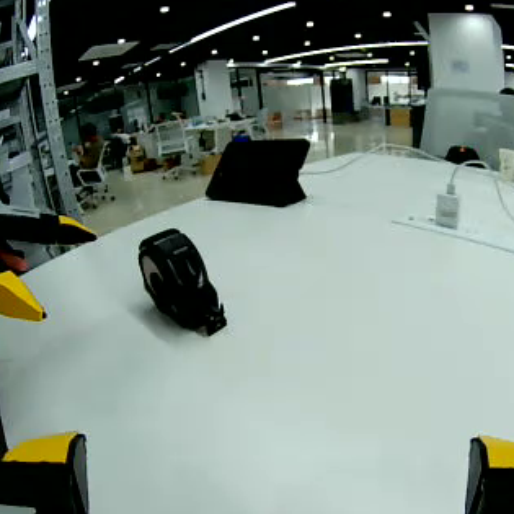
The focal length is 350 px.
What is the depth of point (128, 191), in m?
4.218
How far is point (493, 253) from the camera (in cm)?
40.1
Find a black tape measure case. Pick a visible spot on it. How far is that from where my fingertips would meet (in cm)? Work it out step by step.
Where the fingertips would meet: pixel (289, 428), depth ≈ 12.5 cm
Black tape measure case: pixel (181, 291), depth ≈ 31.1 cm
Ahead = object depth - fingertip depth = 31.1 - 12.5 = 18.6 cm
Right of the fingertips ≈ -9.4 cm
Down from the fingertips ≈ -4.3 cm
Total distance = √(ahead² + right² + down²) = √(18.6² + (-9.4)² + (-4.3)²) = 21.3 cm
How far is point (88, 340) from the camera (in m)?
0.323
